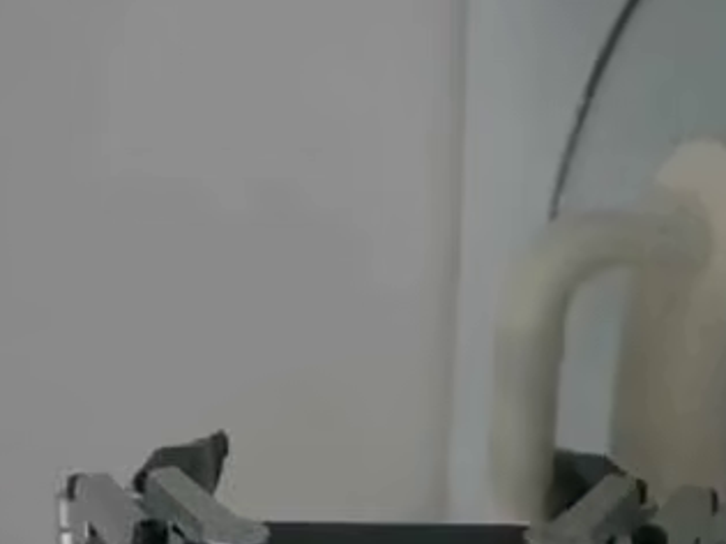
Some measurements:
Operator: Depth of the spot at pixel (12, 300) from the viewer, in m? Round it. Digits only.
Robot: 0.46
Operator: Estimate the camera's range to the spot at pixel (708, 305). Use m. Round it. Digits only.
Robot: 0.20
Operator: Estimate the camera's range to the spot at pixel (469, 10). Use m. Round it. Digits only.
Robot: 0.44
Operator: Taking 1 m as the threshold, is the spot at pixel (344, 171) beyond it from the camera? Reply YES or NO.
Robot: NO.
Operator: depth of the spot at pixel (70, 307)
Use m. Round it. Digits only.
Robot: 0.47
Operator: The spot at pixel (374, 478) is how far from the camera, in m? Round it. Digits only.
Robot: 0.50
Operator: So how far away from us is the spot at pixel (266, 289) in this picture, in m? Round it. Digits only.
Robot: 0.48
